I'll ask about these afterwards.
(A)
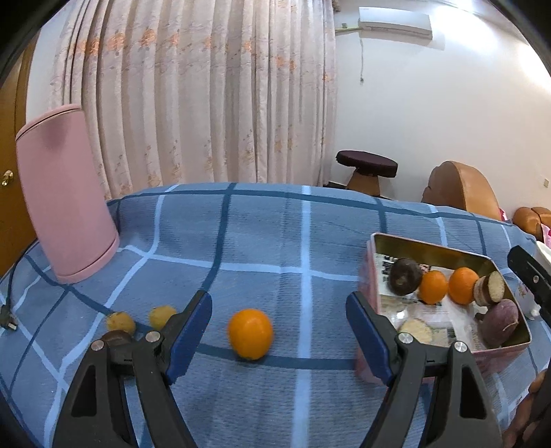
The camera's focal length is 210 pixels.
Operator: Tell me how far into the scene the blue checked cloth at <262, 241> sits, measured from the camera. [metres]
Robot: The depth is 0.255 m.
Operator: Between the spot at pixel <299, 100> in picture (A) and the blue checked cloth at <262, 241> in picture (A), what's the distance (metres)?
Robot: Roughly 1.786 m in a straight line.
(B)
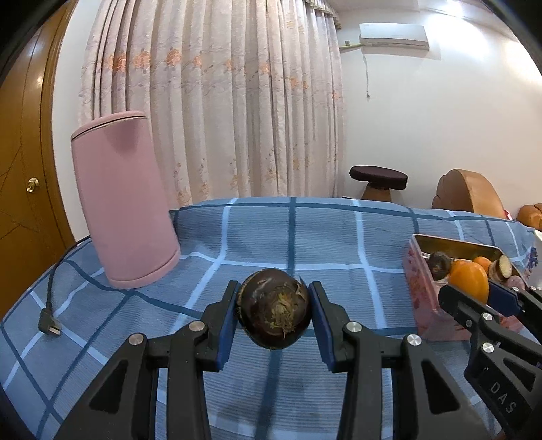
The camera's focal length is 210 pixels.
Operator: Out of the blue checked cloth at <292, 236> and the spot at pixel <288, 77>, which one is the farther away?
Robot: The spot at pixel <288, 77> is more distant.
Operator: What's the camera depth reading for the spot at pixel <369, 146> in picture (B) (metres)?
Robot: The depth is 2.153 m.
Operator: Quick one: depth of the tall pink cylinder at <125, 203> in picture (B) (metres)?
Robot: Somewhere near 0.205 m.
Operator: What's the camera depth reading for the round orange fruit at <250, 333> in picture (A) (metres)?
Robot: 0.142 m, roughly.
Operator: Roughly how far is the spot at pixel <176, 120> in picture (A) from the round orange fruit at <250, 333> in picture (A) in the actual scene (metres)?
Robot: Best guess: 1.053 m.
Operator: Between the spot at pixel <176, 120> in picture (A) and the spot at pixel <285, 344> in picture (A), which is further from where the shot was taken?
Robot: The spot at pixel <176, 120> in picture (A) sits farther back.
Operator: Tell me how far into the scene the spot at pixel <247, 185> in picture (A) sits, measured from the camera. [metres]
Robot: Its depth is about 0.292 m.
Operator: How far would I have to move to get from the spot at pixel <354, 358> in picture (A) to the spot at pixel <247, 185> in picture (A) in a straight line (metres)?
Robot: It's about 0.251 m.
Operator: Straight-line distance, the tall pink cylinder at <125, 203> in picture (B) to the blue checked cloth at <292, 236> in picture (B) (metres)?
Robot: About 0.232 m.
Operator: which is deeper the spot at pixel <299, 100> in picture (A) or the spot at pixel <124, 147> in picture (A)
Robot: The spot at pixel <299, 100> in picture (A), by depth.
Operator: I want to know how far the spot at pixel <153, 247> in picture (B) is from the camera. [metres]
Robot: The camera is 0.248 m from the spot at pixel <153, 247> in picture (B).
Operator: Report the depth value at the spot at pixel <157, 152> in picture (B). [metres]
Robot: About 0.793 m.
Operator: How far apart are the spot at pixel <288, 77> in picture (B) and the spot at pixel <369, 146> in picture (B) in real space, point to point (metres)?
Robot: About 1.396 m, straight-line.
